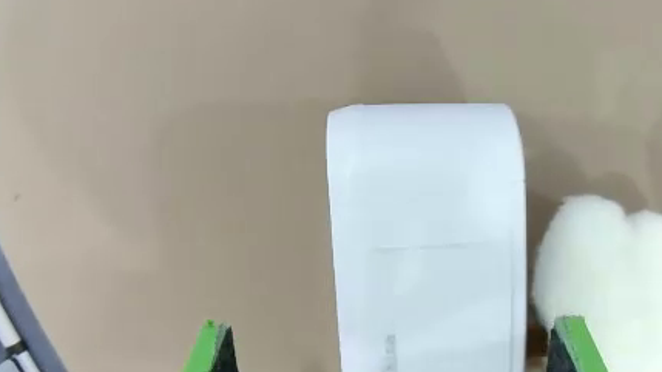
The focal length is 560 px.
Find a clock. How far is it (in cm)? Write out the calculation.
Location: (426, 312)
Opposite edges: (337, 317), (523, 317)
Apparent span = 523 - 337 = 186 px
Physical span ≈ 4.6 cm
Distance = focal length * physical span / apparent span = 560 * 4.6 / 186 = 13.8 cm
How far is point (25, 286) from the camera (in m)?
0.208
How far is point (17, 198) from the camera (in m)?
0.203
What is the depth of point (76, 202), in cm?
20.2
